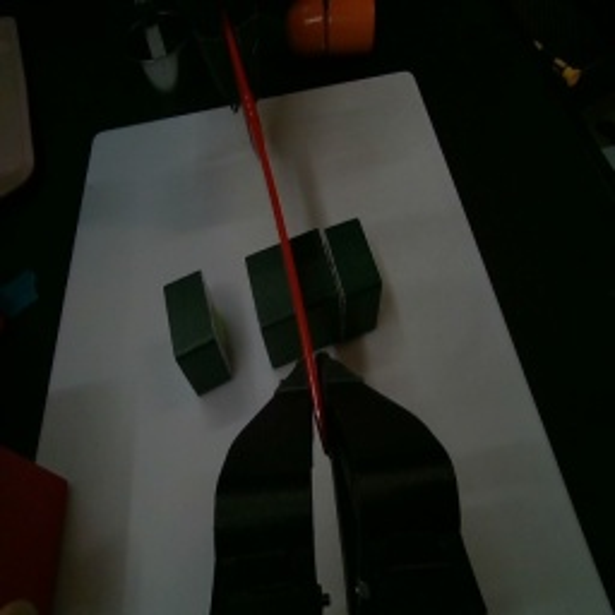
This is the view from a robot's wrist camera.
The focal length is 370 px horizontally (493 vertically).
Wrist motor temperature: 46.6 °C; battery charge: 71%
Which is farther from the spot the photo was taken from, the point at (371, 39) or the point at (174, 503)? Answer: The point at (371, 39).
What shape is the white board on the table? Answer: A rectangle with rounded corners
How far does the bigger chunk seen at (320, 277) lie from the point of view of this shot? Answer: 0.159 m.
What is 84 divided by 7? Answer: 84 divided by 7 is 12.
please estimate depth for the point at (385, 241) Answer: 0.205 m.
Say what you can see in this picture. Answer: A black gripper is holding a long, thin red object over dark green blocks on a white board.
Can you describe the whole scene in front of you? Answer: In dim light, a white board lies on a dark surface with dark green blocks on it, one standing apart on the left. A black gripper reaches in from the bottom, holding a long, thin red object over the blocks. Around the board are other items, including something orange at the top and something red at the lower left.
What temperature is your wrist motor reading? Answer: 46.6 °C
